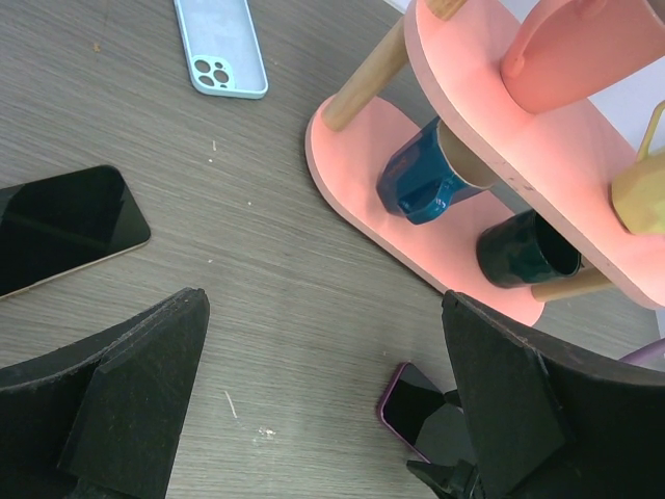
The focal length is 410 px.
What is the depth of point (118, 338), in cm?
9.6
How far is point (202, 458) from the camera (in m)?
0.32
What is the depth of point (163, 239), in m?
0.35
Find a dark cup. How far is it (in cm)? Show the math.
Position in the image: (521, 252)
Opposite edges: (520, 214), (534, 282)
Apparent span = sqrt((534 - 520)**2 + (282 - 214)**2) = 69 px
True span ~ 7.9 cm
Depth = focal length * true span / apparent span = 410 * 7.9 / 69 = 46.9 cm
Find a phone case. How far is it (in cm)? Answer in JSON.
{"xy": [222, 52], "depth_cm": 43.2}
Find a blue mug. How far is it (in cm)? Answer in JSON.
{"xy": [434, 172], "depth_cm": 36.6}
